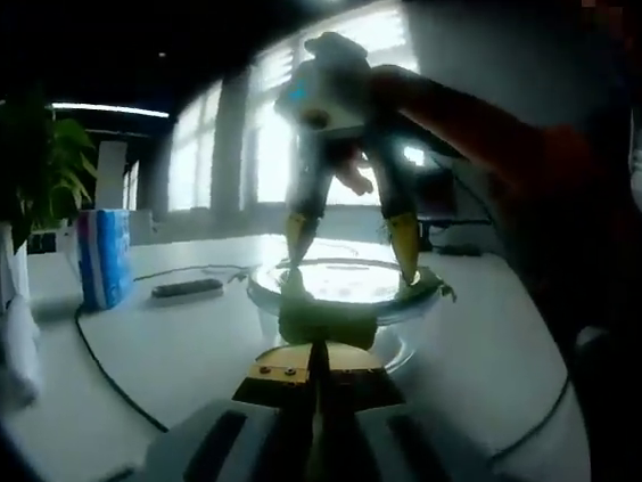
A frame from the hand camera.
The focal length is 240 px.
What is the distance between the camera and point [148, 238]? 44.6 inches from the camera.
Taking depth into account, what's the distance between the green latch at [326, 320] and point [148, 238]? Straight line: 55.8 inches.
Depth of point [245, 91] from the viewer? I'd estimate 92.0 inches.
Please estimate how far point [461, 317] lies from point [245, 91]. roughly 117.2 inches
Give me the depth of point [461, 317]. Around 10.6 inches.
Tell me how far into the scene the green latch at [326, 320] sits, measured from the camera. I'd say 5.2 inches.
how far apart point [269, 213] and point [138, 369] ~83.6 inches
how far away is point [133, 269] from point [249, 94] About 101.5 inches apart.
